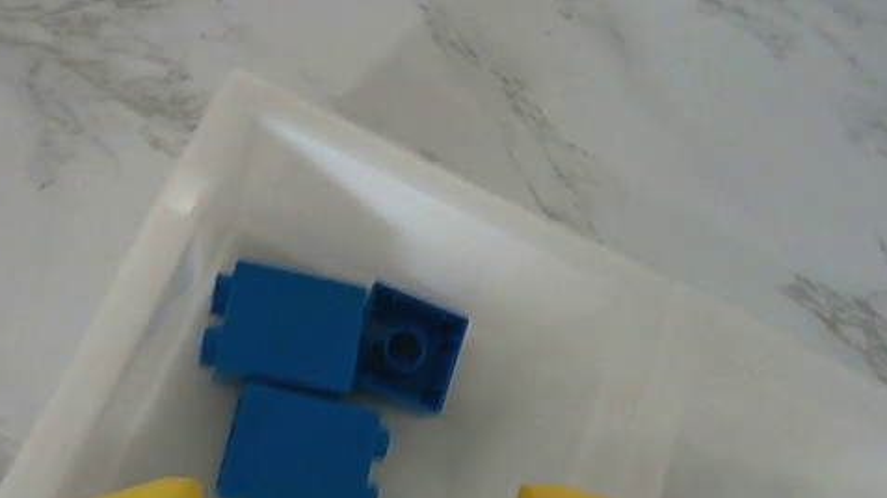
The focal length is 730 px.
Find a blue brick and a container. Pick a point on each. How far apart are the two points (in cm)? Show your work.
Blue brick: pixel (302, 452), depth ≈ 19.7 cm
Container: pixel (607, 380), depth ≈ 17.4 cm
Offset in the image plane ≈ 7.8 cm
Depth offset = 19.7 - 17.4 = 2.3 cm
Straight-line distance = √(offset in the image plane² + depth offset²) = √(7.8² + 2.3²) = 8.1 cm
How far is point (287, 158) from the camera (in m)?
0.177
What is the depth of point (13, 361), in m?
0.219
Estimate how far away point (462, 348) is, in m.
0.243
